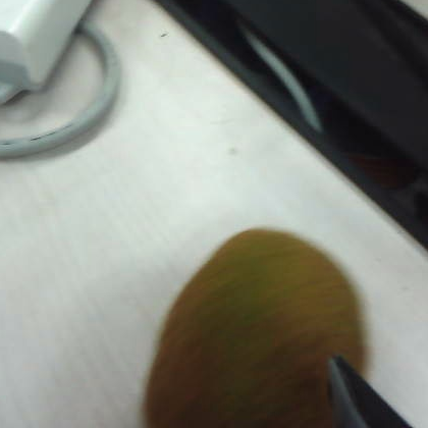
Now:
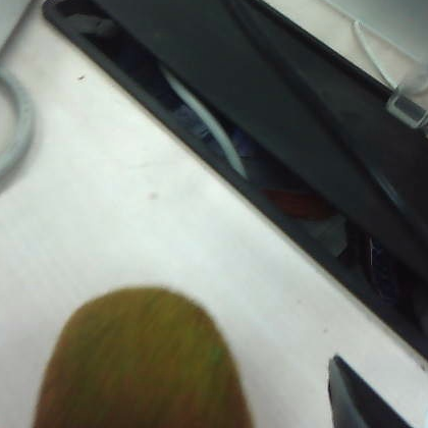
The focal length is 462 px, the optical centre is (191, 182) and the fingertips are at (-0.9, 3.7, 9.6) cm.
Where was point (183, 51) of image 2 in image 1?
[266, 10]
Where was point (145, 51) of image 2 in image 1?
[226, 10]
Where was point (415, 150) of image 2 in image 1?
out of view
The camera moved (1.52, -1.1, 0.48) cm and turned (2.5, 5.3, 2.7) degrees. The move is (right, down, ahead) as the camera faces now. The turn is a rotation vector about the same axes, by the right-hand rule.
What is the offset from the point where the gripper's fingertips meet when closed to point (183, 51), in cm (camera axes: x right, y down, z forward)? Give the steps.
Same point in image 1: (266, 10)
Lens distortion: small
Corrected for the turn = (266, 10) rotated by (-2.5, -5.3, -2.7) degrees = (214, 32)
Parallax in x = 214 - 183 = 31 px
Pixels from centre = 214 - 191 = 23 px
Depth = (focal length * move right - pixels from centre * move ahead) / parallax = (462 * 1.52 - 23 * 0.48) / 31 = (702.24 - 11.04) / 31 = 691.2 / 31 = 22.3 cm
Right of the camera = (x - centre x) * depth / focal length = (183 - 191) * 22.3 / 462 = -0.4 cm
Down from the camera = (y - centre y) * depth / focal length = (51 - 182) * 22.3 / 462 = -6.3 cm
Offset = (right, down, depth) - fingertips = (-0.4, -6.3, 22.3) - (-0.9, 3.7, 9.6) = (0.5, -10.0, 12.7) cm
If I closed now, would that point be between the fingertips? no
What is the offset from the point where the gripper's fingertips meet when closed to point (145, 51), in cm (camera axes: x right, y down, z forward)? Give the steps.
Same point in image 1: (226, 10)
Lens distortion: small
Corrected for the turn = (226, 10) rotated by (-2.5, -5.3, -2.7) degrees = (175, 32)
Parallax in x = 175 - 145 = 30 px
Pixels from centre = 175 - 191 = -16 px
Depth = (focal length * move right - pixels from centre * move ahead) / parallax = (462 * 1.52 - (-16) * 0.48) / 30 = (702.24 - (-7.68)) / 30 = 709.92 / 30 = 23.7 cm
Right of the camera = (x - centre x) * depth / focal length = (145 - 191) * 23.7 / 462 = -2.4 cm
Down from the camera = (y - centre y) * depth / focal length = (51 - 182) * 23.7 / 462 = -6.7 cm
Offset = (right, down, depth) - fingertips = (-2.4, -6.7, 23.7) - (-0.9, 3.7, 9.6) = (-1.5, -10.4, 14.1) cm
If I closed now, would that point be between the fingertips? no
